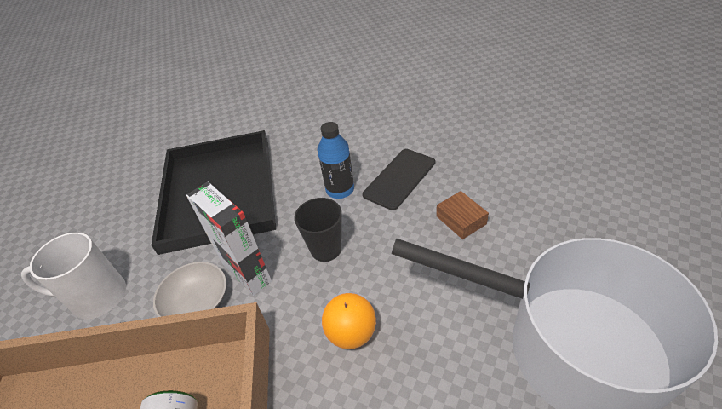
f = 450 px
Judging by eye, the phone at (398,179) is 851 mm from the camera.
Between point (543,10) and the bottle at (335,162), the greater distance from the camera belongs to point (543,10).
Seen from the camera, of the bowl at (190,290) and point (488,16) the further one is point (488,16).
In camera coordinates, point (414,376) has a depth of 598 mm.
Judging by eye, point (679,309) is 551 mm from the camera.
In the real scene, the bottle at (335,162) and point (414,376) are separated by 369 mm, point to point.
The bowl at (190,290) and the cup at (318,221) sit about 232 mm from each other.
Between point (206,266) and point (253,192), the one closer to the camera is point (206,266).
